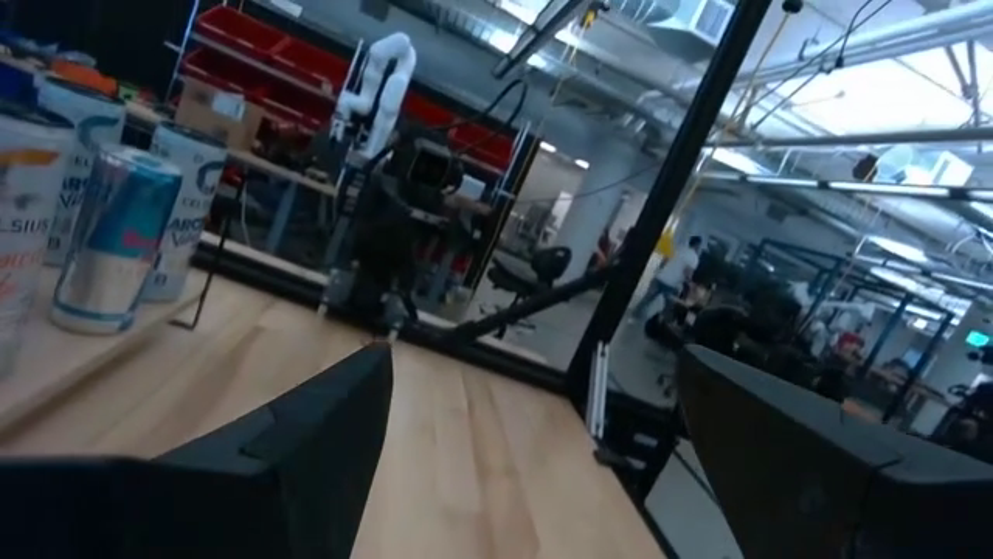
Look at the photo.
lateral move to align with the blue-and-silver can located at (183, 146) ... Left 27.5 cm
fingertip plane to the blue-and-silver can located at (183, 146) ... 33.2 cm
